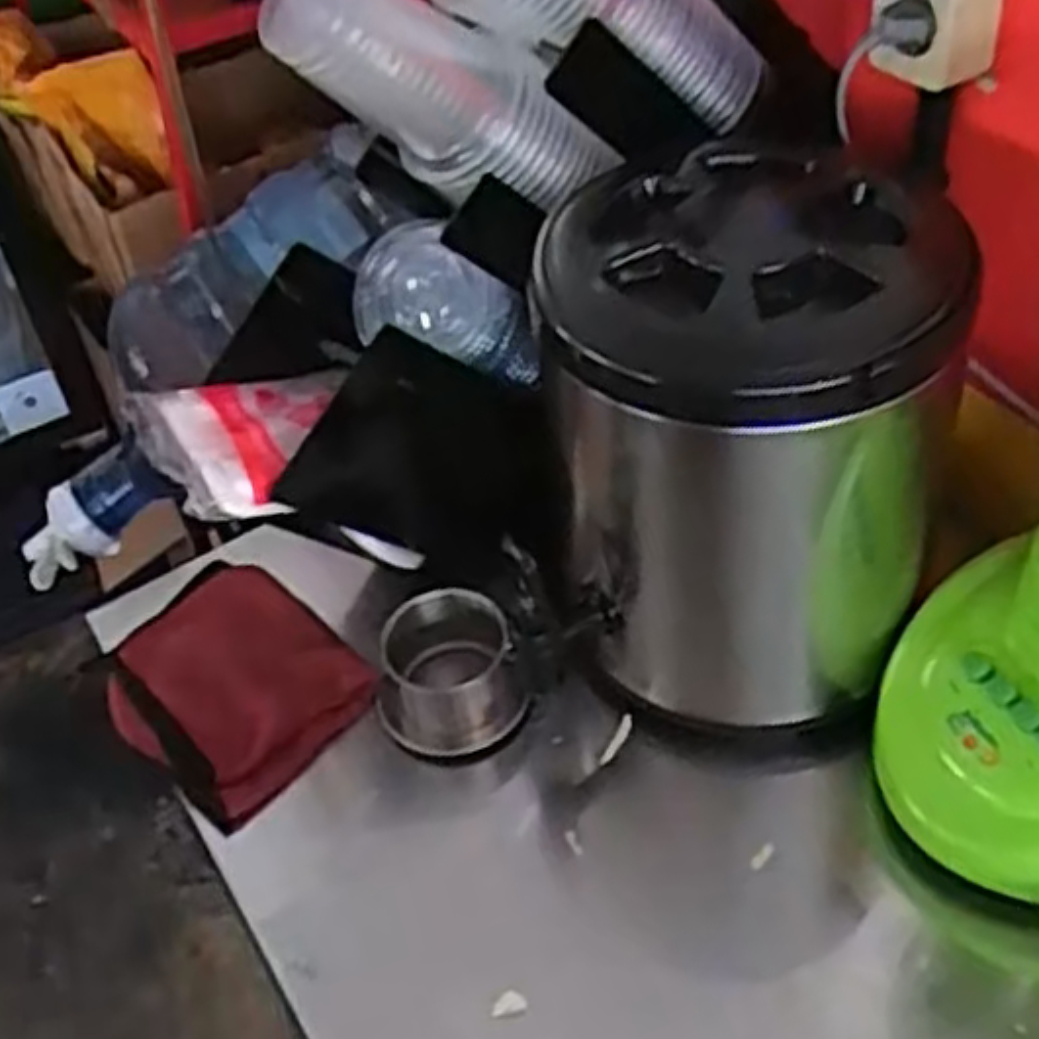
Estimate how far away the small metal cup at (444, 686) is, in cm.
74.7
